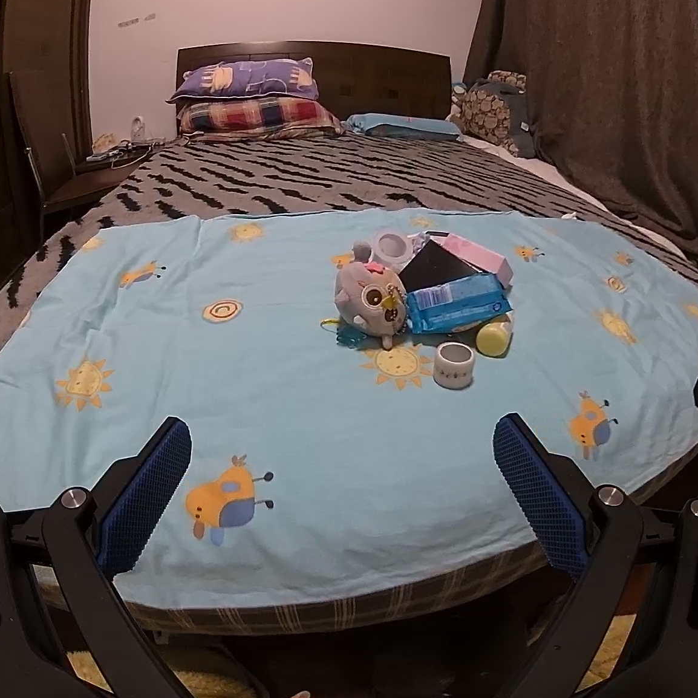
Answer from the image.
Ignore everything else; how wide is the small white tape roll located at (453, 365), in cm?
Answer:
3.4 centimeters wide.
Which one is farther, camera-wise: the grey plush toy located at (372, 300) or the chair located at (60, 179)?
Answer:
I think the chair.
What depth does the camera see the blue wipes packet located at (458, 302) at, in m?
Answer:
That's 0.330 meters.
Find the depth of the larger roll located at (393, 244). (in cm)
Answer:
Somewhere near 43.3 centimeters.
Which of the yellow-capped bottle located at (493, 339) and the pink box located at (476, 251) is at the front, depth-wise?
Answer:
The nearer one is the yellow-capped bottle.
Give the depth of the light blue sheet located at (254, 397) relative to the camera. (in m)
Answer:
It's roughly 0.281 meters from the lens.
